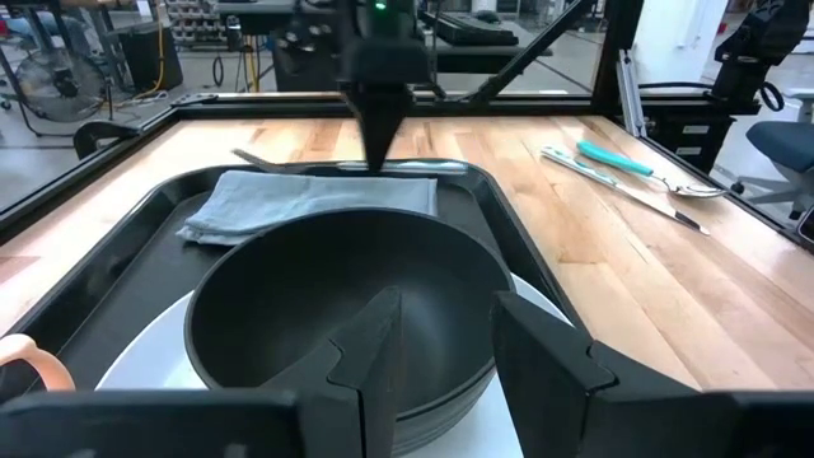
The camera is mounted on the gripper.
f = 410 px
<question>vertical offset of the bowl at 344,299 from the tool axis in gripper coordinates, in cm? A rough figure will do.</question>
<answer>8 down</answer>
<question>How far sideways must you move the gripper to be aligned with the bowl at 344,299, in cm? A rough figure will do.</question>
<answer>5 to the left</answer>
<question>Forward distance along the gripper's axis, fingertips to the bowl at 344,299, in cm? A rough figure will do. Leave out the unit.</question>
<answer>14</answer>
